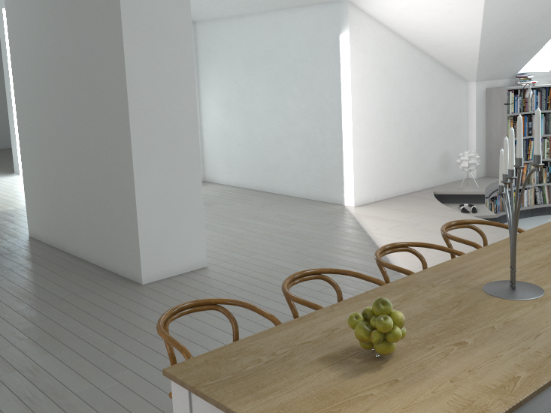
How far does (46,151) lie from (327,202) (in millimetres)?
3733

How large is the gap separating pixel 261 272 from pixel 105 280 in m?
1.43

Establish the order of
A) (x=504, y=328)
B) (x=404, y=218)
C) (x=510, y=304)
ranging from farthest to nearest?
(x=404, y=218)
(x=510, y=304)
(x=504, y=328)

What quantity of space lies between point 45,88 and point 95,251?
71.4 inches

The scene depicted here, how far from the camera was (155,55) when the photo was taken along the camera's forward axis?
571 centimetres

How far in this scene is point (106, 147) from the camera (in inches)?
238

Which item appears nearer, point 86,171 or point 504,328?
point 504,328

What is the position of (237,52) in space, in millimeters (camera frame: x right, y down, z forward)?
(-578, -2328, 9917)

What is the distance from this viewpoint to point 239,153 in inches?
406

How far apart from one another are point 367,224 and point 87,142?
3274mm

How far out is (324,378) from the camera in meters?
2.33

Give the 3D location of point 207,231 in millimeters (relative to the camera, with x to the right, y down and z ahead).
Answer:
(-783, 289, 7728)

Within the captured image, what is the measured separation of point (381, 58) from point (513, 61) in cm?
240

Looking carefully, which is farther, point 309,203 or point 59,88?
point 309,203

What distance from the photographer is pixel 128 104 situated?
5605mm

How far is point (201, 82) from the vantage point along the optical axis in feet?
35.3

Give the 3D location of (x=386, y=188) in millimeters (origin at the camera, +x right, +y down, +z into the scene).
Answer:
(1507, -243, 9060)

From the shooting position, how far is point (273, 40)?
9263 mm

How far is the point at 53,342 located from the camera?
476 cm

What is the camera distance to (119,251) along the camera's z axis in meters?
6.17

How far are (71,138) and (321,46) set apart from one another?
11.8ft

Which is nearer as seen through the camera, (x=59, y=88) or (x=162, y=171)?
(x=162, y=171)

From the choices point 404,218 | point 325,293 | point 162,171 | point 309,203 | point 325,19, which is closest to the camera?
point 325,293
